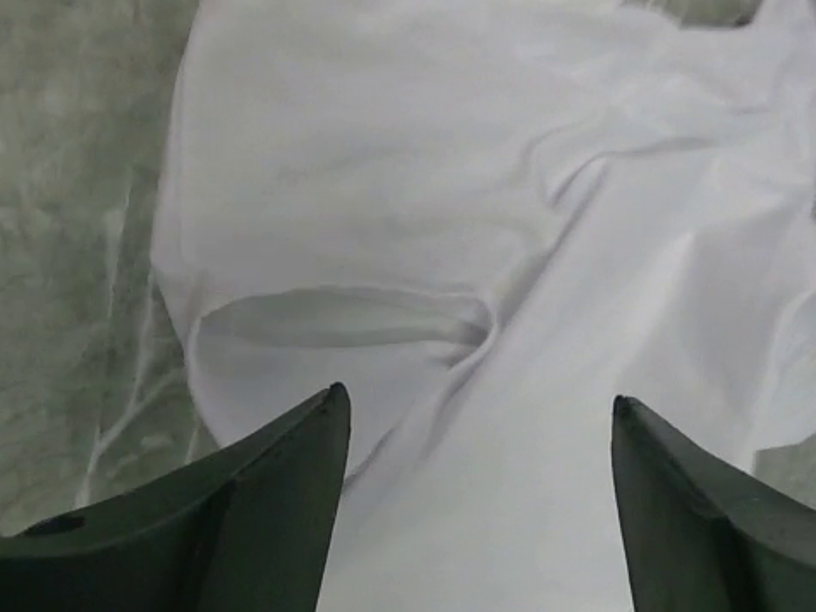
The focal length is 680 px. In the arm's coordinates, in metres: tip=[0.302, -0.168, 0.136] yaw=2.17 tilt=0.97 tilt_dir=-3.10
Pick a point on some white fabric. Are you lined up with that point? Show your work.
White fabric: pixel (499, 201)
Going straight down, the gripper lands at: (283, 343)
Offset right in the image ~ 0.096 m
Offset up in the image ~ 0.057 m
Image right, in the arm's axes = (cos(yaw), sin(yaw)) = (cos(2.17), sin(2.17)) = (-0.564, 0.826)
Image up, in the arm's axes = (-sin(yaw), cos(yaw)) = (-0.826, -0.564)
Move = offset right * image right + offset up * image up = 0.096 * (-0.564, 0.826) + 0.057 * (-0.826, -0.564) = (-0.101, 0.047) m
Target = tip + move = (0.302, -0.168) + (-0.101, 0.047) = (0.201, -0.121) m
Distance to move = sqrt((-0.101)**2 + 0.047**2) = 0.111 m
Lined up (within 0.02 m)? 0.111 >= 0.02, so no
